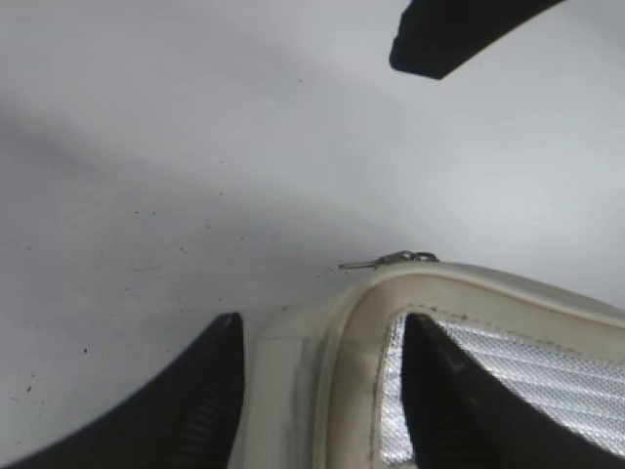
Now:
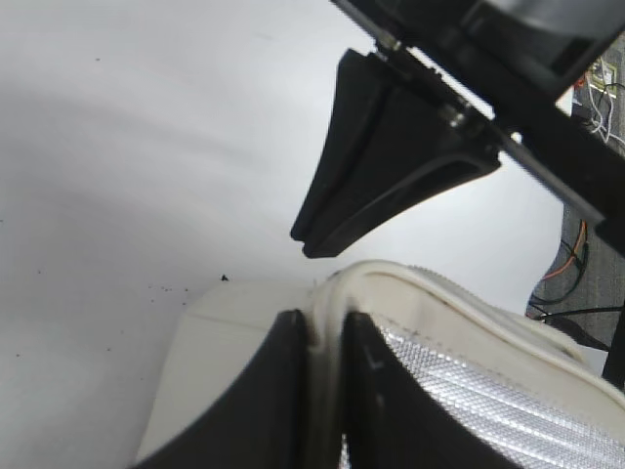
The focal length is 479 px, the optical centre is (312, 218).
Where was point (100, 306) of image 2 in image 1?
[279, 273]
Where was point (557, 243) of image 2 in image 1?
out of view
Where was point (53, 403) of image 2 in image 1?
hidden
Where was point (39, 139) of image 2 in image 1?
[253, 136]
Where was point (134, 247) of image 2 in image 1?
[309, 231]
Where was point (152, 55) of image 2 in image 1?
[341, 82]
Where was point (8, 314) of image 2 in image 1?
[215, 265]
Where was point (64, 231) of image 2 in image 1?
[261, 209]
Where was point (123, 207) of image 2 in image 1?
[305, 198]
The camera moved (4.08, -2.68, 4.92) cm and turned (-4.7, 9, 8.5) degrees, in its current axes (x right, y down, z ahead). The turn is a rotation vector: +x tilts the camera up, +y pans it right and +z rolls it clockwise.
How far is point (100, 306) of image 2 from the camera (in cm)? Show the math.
Match in image 1: (279, 273)
Lens distortion: small
Corrected for the turn = (279, 273) rotated by (4.7, -9, -8.5) degrees = (208, 244)
Disparity in x = 208 - 100 = 108 px
Pixels from centre = 208 - 312 = -104 px
Depth = (focal length × move right - pixels from centre × move ahead) / disparity = (479 × 4.08 - (-104) × 4.92) / 108 = (1954.32 - (-511.68)) / 108 = 2466 / 108 = 22.8 cm
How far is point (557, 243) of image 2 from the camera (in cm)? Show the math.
Match in image 1: out of view, so can't triangulate
Estimated depth ≈ 34.9 cm
